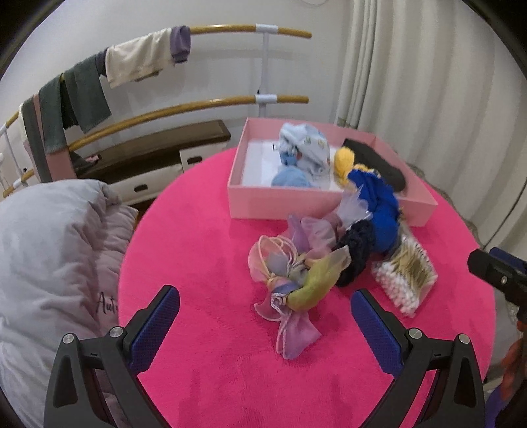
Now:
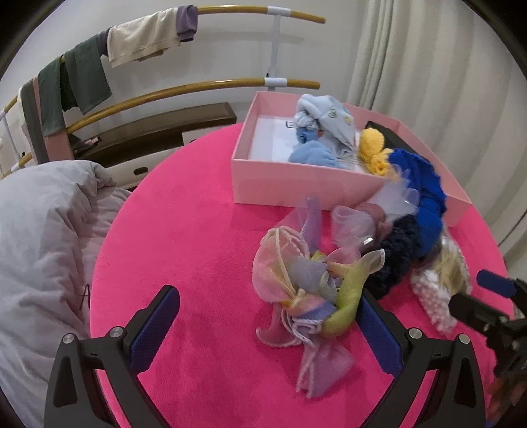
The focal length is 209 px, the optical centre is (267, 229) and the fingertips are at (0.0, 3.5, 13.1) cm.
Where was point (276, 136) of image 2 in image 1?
[264, 159]
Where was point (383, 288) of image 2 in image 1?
[344, 277]
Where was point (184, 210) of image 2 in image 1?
[193, 224]
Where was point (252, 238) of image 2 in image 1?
[246, 245]
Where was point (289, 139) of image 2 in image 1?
[275, 161]
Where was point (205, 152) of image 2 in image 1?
[206, 176]
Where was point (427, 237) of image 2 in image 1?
[381, 236]
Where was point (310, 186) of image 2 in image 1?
[288, 203]
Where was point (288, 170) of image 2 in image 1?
[270, 192]
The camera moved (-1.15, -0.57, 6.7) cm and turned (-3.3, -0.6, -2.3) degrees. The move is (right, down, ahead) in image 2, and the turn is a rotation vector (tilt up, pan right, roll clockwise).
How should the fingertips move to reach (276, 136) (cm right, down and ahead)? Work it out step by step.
Same point in image 1: (264, 159)
Lens distortion: too large to triangulate
Estimated depth ≈ 31.4 cm
Right of the camera ≈ 1.5 cm
Down from the camera ≈ -15.0 cm
From the fingertips = (right, down, depth) − fingertips = (1.5, -15.0, 31.4) − (0.0, 3.5, 13.1) = (1.5, -18.5, 18.3) cm
Between the fingers? no
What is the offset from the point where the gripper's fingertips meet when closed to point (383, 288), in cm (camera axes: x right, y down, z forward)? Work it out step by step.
Same point in image 1: (344, 277)
Lens distortion: too large to triangulate
Estimated depth ≈ 13.7 cm
Right of the camera ≈ 8.9 cm
Down from the camera ≈ 4.6 cm
From the fingertips = (right, down, depth) − fingertips = (8.9, 4.6, 13.7) − (0.0, 3.5, 13.1) = (8.9, 1.1, 0.6) cm
Between the fingers? no
